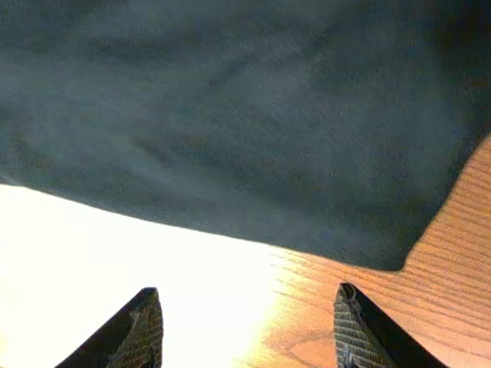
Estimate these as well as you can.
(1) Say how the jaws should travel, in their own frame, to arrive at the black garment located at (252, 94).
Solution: 0.3 centimetres to the right / 2.7 centimetres up / 10.4 centimetres forward
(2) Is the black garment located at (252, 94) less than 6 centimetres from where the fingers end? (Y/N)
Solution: N
